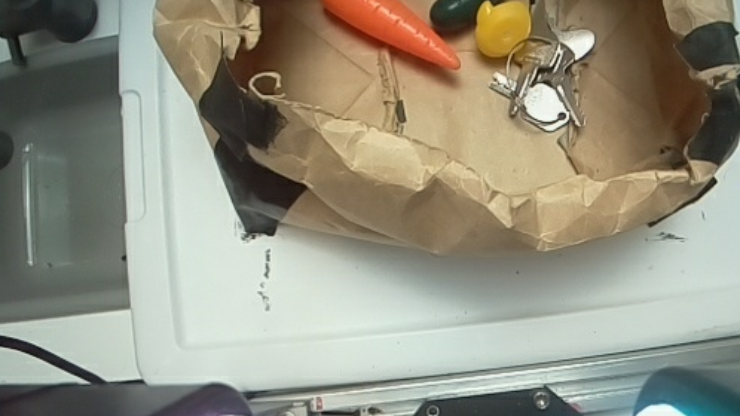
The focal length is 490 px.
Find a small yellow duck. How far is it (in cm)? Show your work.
Position in the image: (504, 27)
Opposite edges: (502, 3), (502, 60)
Apparent size = 60 - 3 = 57 px
Physical size ~ 3.2 cm
Distance from the camera = focal length * physical size / apparent size = 490 * 3.2 / 57 = 27.5 cm
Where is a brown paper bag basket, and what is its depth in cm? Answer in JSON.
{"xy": [427, 182], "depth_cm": 19.0}
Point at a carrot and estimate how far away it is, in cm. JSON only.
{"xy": [387, 14], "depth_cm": 28.4}
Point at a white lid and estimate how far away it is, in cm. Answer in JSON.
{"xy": [470, 293], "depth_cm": 29.7}
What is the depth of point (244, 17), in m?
0.218
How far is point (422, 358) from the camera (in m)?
0.295
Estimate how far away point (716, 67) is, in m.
0.200
